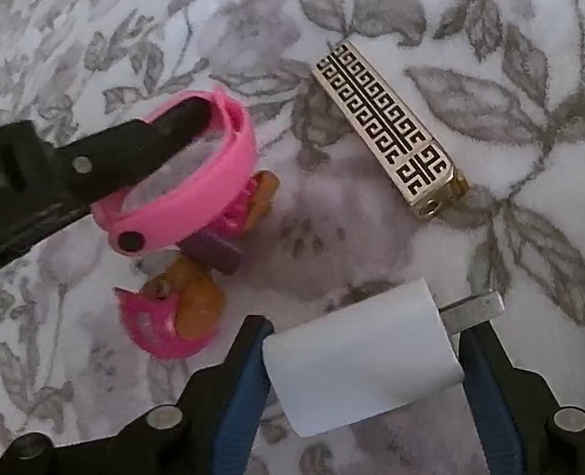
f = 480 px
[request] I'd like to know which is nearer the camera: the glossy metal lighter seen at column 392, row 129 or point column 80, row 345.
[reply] glossy metal lighter seen at column 392, row 129
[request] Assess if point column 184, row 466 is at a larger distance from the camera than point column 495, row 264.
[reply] No
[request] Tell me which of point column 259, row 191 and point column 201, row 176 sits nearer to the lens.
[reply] point column 201, row 176
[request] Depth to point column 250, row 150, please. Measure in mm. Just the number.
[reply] 152
